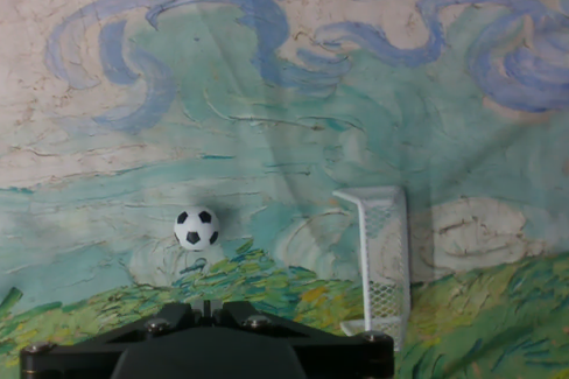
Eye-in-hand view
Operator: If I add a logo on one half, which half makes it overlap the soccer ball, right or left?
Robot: Left
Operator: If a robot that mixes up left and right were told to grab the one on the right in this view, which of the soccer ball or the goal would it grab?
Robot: The soccer ball
